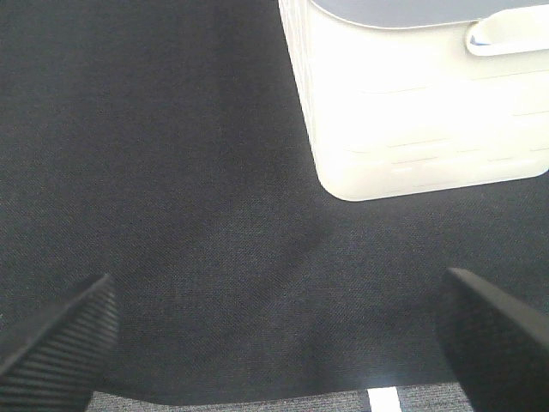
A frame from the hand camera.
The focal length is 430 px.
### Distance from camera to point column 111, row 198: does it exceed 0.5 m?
no

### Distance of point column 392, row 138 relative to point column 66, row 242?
approx. 0.278 m

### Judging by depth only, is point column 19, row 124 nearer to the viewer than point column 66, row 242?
no

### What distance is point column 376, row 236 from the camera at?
approx. 0.357 m

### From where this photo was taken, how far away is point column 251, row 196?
approx. 0.385 m

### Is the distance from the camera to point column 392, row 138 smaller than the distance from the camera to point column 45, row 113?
yes

